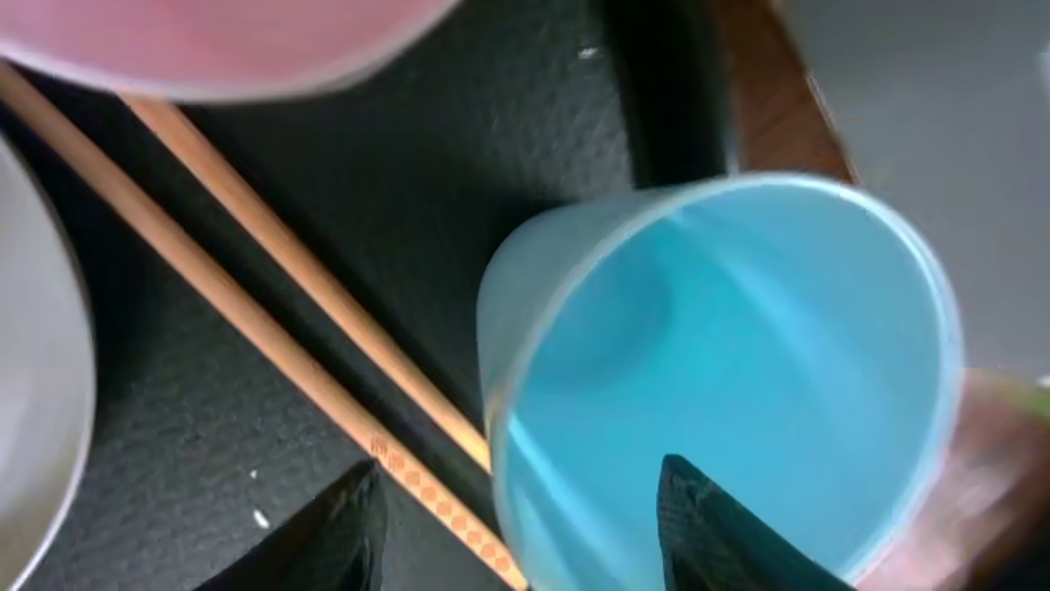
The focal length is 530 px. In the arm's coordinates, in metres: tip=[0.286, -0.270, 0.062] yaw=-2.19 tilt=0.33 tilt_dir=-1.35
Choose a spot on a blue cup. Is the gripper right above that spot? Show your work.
Blue cup: pixel (740, 361)
Spot straight below the gripper: (471, 362)
Error right in the image ≈ 0.060 m
Error up in the image ≈ 0.011 m
Image right, in the arm's axes = (cos(yaw), sin(yaw)) = (cos(-2.19), sin(-2.19)) = (-0.580, -0.814)
Image up, in the arm's axes = (-sin(yaw), cos(yaw)) = (0.814, -0.580)
Move = error right * image right + error up * image up = 0.060 * (-0.580, -0.814) + 0.011 * (0.814, -0.580) = (-0.026, -0.055) m
Target = tip + move = (0.286, -0.270) + (-0.026, -0.055) = (0.260, -0.325) m
Distance to move = sqrt((-0.026)^2 + (-0.055)^2) = 0.061 m
Lined up (within 0.02 m)? 0.061 >= 0.02, so no
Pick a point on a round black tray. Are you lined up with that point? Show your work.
Round black tray: pixel (425, 148)
Spot straight below the gripper: (471, 362)
Error right in the image ≈ -0.011 m
Error up in the image ≈ 0.062 m
Image right, in the arm's axes = (cos(yaw), sin(yaw)) = (cos(-2.19), sin(-2.19)) = (-0.580, -0.814)
Image up, in the arm's axes = (-sin(yaw), cos(yaw)) = (0.814, -0.580)
Move = error right * image right + error up * image up = -0.011 * (-0.580, -0.814) + 0.062 * (0.814, -0.580) = (0.057, -0.027) m
Target = tip + move = (0.286, -0.270) + (0.057, -0.027) = (0.343, -0.297) m
Distance to move = sqrt(0.057^2 + (-0.027)^2) = 0.063 m
Lined up (within 0.02 m)? 0.063 >= 0.02, so no
